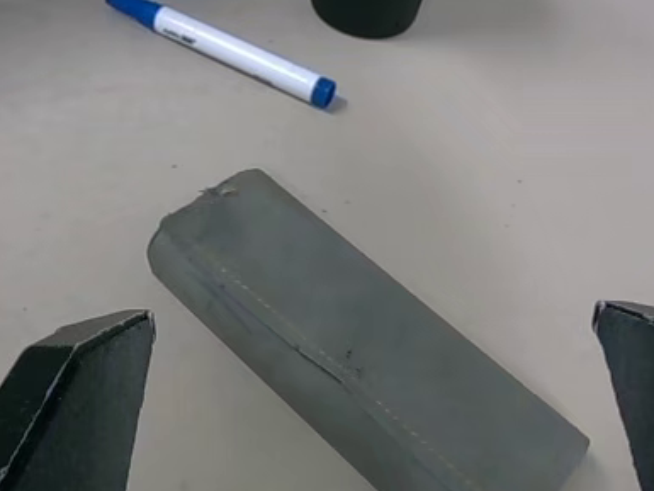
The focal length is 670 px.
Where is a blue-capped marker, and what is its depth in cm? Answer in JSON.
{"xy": [160, 19], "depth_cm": 31.8}
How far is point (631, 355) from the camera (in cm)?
9.4
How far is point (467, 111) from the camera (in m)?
0.32
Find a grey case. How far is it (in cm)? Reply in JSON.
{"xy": [473, 457], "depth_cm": 19.8}
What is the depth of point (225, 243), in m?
0.23
